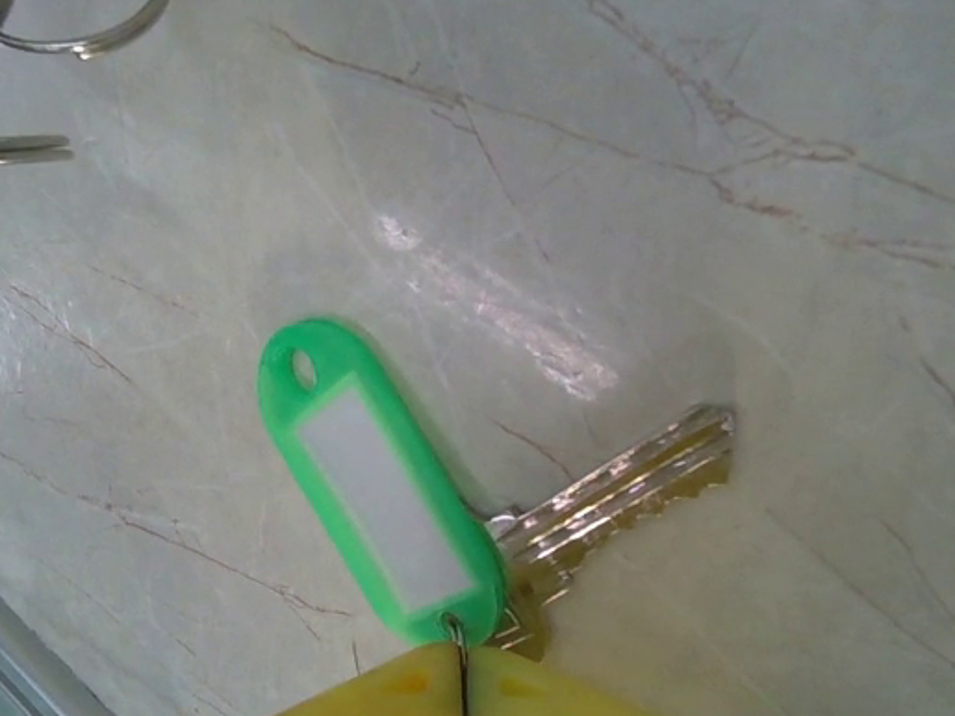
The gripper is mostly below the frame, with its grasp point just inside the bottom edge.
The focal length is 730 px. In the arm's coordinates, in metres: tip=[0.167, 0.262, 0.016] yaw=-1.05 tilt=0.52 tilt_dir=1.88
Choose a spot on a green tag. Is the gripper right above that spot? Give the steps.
Green tag: at (379, 503)
Spot straight below the gripper: (492, 651)
Offset right in the picture: about -0.015 m
Offset up in the picture: about 0.020 m
Picture right, in the arm's axes = (cos(yaw), sin(yaw)) = (cos(-1.05), sin(-1.05)) = (0.498, -0.867)
Picture up, in the arm's axes = (-sin(yaw), cos(yaw)) = (0.867, 0.498)
Move = offset right * picture right + offset up * picture up = -0.015 * (0.498, -0.867) + 0.020 * (0.867, 0.498) = (0.010, 0.023) m
New position = tip + move = (0.167, 0.262) + (0.010, 0.023) = (0.177, 0.285) m
Length of the move = sqrt(0.010^2 + 0.023^2) = 0.025 m
Lined up (within 0.02 m)? 0.025 >= 0.02, so no
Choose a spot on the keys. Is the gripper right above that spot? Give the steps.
Keys: at (629, 490)
Spot straight below the gripper: (492, 651)
Offset right in the picture: about 0.018 m
Offset up in the picture: about 0.029 m
Picture right, in the arm's axes = (cos(yaw), sin(yaw)) = (cos(-1.05), sin(-1.05)) = (0.498, -0.867)
Picture up, in the arm's axes = (-sin(yaw), cos(yaw)) = (0.867, 0.498)
Move = offset right * picture right + offset up * picture up = 0.018 * (0.498, -0.867) + 0.029 * (0.867, 0.498) = (0.034, -0.001) m
New position = tip + move = (0.167, 0.262) + (0.034, -0.001) = (0.201, 0.261) m
Length of the move = sqrt(0.034^2 + (-0.001)^2) = 0.034 m
Lined up (within 0.02 m)? 0.034 >= 0.02, so no
